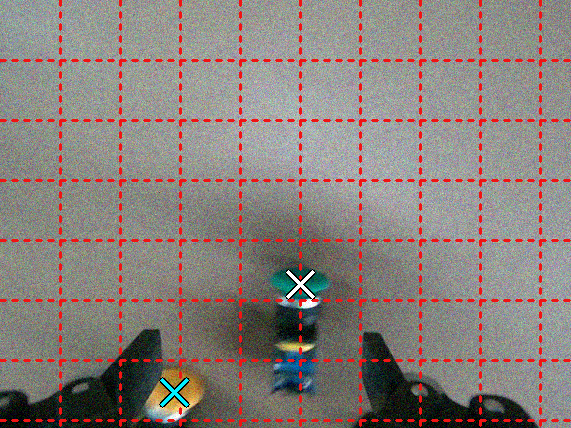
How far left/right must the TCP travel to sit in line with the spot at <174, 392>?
Roughly 6.9 cm left for the spot at <174, 392>.
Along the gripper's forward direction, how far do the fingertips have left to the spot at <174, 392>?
7.2 cm in the pointing direction.
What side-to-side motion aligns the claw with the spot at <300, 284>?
2.0 cm right, roughly.
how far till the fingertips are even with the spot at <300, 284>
Around 6.5 cm forward.
